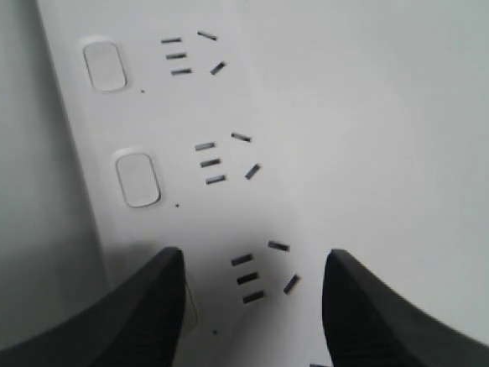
Operator question: is the power strip at pixel (192, 219) to the gripper's left in this view? (Y/N)
Y
Depth reading at the power strip at pixel (192, 219)?
I'd estimate 13.9 cm.
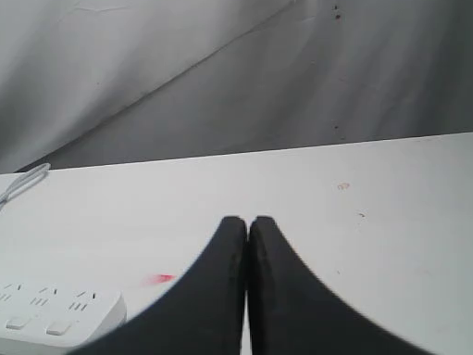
Operator question: is the power strip at pixel (25, 315) to the gripper's left in this view? (Y/N)
Y
Depth reading at the power strip at pixel (25, 315)?
I'd estimate 39.4 cm.
